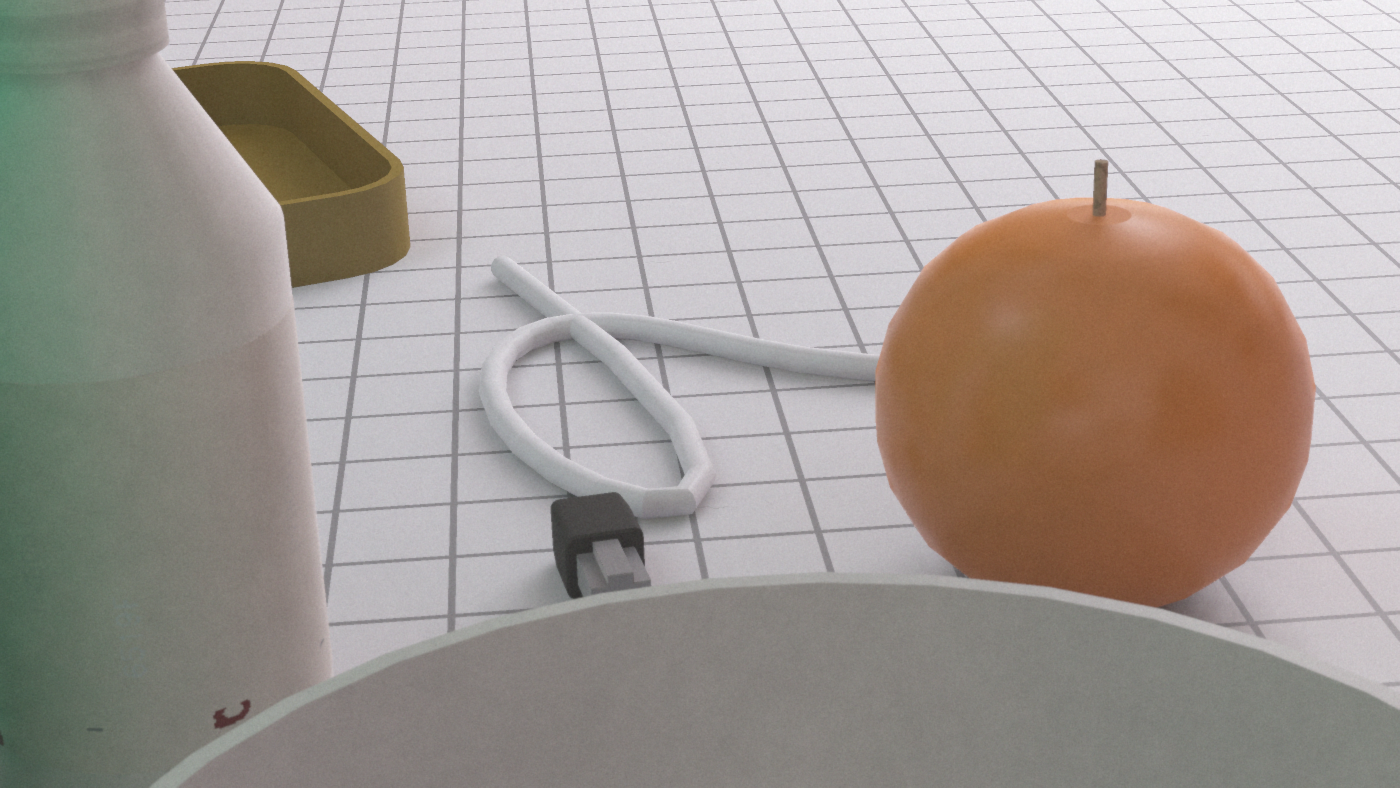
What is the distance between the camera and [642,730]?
301 millimetres

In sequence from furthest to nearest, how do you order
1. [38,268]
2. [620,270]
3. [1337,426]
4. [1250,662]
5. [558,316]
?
[620,270] > [558,316] > [1337,426] > [38,268] > [1250,662]

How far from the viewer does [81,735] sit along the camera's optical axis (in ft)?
1.16

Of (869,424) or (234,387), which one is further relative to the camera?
(869,424)

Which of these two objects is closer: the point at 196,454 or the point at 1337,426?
the point at 196,454

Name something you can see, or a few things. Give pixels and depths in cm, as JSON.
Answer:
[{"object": "plug", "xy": [597, 545], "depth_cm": 43.0}]

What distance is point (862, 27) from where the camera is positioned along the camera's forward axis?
0.85 meters

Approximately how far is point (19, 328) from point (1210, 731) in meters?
0.18

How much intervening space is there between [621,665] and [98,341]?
94 mm

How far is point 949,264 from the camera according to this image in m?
0.41

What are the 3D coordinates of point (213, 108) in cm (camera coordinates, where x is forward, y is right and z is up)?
(74.1, -16.3, 9.5)

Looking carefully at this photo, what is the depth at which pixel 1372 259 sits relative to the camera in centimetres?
60.1

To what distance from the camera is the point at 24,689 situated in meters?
0.35

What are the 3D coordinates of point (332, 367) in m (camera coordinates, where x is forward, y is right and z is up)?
(0.552, -0.091, 0.007)

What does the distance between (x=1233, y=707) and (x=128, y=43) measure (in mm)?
184

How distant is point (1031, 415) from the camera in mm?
385

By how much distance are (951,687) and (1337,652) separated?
0.14 metres

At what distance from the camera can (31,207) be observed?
1.067 feet
